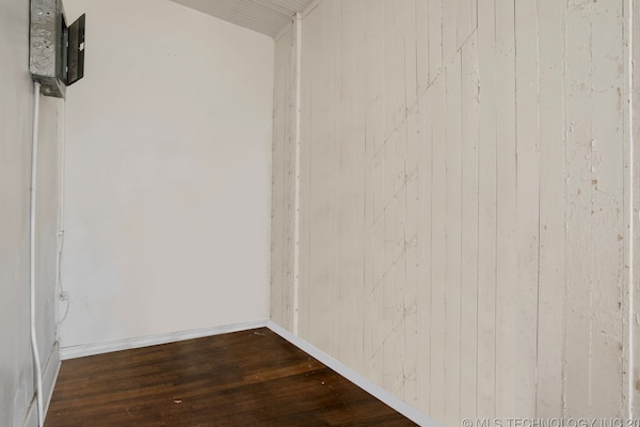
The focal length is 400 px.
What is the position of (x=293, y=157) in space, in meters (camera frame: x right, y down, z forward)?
(-0.20, -0.42, 2.99)

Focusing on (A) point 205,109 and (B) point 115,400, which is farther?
(A) point 205,109

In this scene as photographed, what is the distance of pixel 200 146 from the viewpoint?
3.08 metres

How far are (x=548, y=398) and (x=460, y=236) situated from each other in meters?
0.65

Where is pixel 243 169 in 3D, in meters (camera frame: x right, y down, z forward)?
(-0.63, -0.37, 3.28)

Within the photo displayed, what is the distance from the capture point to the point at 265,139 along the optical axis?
3.37 metres

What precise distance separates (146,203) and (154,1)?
149 centimetres

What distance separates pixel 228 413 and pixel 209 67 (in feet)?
8.10

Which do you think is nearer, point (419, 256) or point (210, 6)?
point (419, 256)

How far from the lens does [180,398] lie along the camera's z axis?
2098 mm

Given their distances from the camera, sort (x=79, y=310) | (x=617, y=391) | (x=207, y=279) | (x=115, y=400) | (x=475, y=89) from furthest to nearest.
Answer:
(x=207, y=279)
(x=79, y=310)
(x=115, y=400)
(x=475, y=89)
(x=617, y=391)

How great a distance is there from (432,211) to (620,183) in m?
0.74

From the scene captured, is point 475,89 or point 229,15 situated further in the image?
point 229,15

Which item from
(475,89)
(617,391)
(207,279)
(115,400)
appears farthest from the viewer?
(207,279)

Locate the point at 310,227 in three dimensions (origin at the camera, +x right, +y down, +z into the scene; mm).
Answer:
(-65, 101, 2806)

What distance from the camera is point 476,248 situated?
1.63 meters

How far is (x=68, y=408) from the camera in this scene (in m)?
1.97

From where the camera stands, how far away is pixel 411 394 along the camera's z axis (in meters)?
1.92

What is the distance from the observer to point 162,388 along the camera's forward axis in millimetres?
2215

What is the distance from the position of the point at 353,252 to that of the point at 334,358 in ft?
2.27

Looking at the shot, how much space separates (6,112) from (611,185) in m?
1.94

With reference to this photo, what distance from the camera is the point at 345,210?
2.45 metres

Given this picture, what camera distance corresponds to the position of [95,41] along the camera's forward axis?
2697 mm
